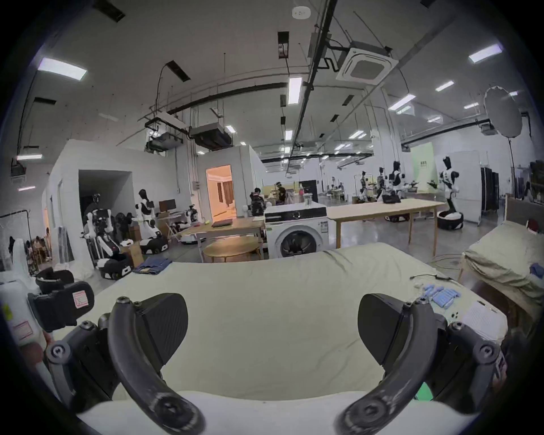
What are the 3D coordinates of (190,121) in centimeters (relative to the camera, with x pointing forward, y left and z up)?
(490.7, 309.7, 367.1)

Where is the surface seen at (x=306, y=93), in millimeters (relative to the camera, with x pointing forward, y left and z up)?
(3363, -904, 3264)

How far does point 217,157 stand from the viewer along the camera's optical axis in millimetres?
6127

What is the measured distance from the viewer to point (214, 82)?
3.253 m

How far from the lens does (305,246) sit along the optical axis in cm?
155.2

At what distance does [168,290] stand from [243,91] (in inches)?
167.18

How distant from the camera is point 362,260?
2.750 ft

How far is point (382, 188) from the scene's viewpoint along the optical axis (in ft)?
14.635

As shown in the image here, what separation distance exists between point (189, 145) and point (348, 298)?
694.1 centimetres

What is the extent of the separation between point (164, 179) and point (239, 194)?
3037 mm

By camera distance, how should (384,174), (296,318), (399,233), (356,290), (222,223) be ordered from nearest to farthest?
(296,318)
(356,290)
(222,223)
(399,233)
(384,174)

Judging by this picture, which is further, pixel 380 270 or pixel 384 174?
pixel 384 174

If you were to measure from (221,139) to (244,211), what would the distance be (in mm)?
3834

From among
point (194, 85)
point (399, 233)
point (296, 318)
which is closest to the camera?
point (296, 318)

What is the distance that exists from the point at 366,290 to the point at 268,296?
17.14 inches

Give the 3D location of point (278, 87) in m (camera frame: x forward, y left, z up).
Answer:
(3.079, -0.147, 3.173)

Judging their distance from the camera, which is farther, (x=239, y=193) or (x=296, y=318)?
(x=239, y=193)

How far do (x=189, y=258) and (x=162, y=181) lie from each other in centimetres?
386.1

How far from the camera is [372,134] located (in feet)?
17.441

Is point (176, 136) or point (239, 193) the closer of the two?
point (176, 136)

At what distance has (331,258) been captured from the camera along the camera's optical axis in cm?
96.0

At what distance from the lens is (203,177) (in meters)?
6.247

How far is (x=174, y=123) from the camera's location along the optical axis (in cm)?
352.4
